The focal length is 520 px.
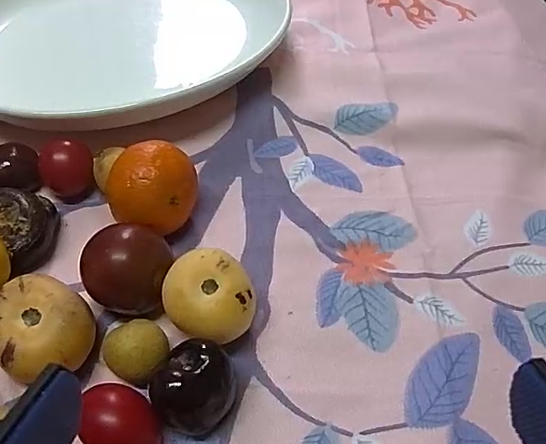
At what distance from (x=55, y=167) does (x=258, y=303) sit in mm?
126

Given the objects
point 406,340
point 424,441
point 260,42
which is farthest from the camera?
point 260,42

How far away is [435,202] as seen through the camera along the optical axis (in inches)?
10.57

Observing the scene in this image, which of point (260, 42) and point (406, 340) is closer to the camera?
point (406, 340)

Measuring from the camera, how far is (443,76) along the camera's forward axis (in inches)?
13.37

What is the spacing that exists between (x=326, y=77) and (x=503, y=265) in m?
0.17

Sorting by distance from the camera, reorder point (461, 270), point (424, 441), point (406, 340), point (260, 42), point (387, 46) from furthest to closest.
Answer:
point (387, 46)
point (260, 42)
point (461, 270)
point (406, 340)
point (424, 441)

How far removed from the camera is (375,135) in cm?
30.2

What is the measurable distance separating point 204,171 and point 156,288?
0.303 ft

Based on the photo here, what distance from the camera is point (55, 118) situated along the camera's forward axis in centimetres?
25.4

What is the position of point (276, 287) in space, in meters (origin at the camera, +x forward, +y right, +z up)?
(0.235, 0.001, -0.030)

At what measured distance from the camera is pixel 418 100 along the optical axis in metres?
0.32

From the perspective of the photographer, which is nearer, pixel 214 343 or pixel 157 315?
pixel 214 343

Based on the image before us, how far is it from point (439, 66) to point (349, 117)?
0.311 feet

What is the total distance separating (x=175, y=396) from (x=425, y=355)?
0.11 metres

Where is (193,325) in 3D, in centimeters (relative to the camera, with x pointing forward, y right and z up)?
(19.4, -3.0, -3.9)

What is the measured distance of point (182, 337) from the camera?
212mm

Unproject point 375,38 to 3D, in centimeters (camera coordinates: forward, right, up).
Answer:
(37.2, 7.7, 14.0)

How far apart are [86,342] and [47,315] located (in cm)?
1.9

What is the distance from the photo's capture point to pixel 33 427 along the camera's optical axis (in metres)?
0.09

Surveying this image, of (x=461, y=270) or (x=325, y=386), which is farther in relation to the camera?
(x=461, y=270)

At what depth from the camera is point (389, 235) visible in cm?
25.4

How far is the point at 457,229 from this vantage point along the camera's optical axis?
10.08 inches
